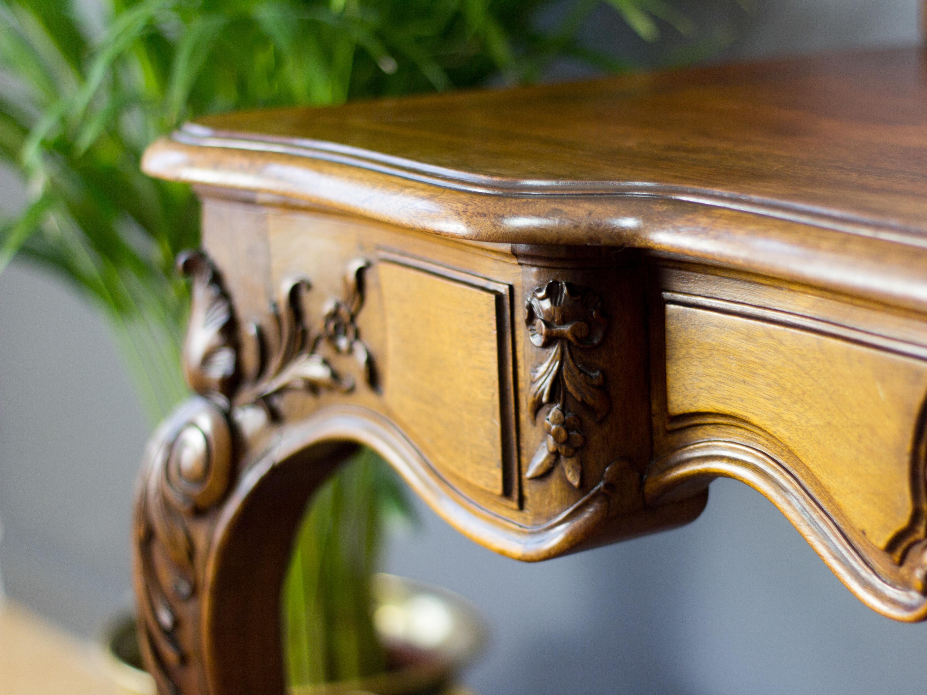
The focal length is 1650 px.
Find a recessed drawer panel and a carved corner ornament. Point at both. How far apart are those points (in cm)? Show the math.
Recessed drawer panel: at (452, 371), depth ≈ 81.3 cm
Carved corner ornament: at (564, 374), depth ≈ 75.0 cm
Offset in the image plane ≈ 5.4 cm
Depth offset = 81.3 − 75.0 = 6.3 cm
Total distance = √(offset in the image plane² + depth offset²) = √(5.4² + 6.3²) = 8.3 cm
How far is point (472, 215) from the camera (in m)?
0.728
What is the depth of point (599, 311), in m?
0.741
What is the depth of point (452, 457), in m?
0.832
